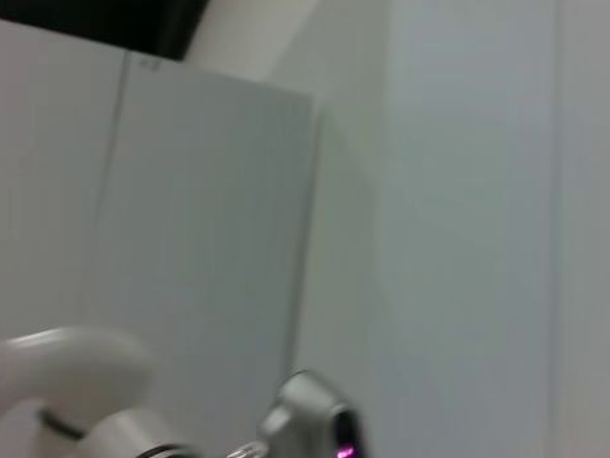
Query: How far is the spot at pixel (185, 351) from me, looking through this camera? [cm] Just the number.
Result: 126.6
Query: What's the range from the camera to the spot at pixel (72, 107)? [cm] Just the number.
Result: 134.7
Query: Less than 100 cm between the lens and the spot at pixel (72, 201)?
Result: No.
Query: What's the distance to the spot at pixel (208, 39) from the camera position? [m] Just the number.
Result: 2.423
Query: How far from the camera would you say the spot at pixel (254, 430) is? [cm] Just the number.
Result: 125.3
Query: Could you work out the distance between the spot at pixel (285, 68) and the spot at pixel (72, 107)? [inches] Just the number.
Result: 17.8
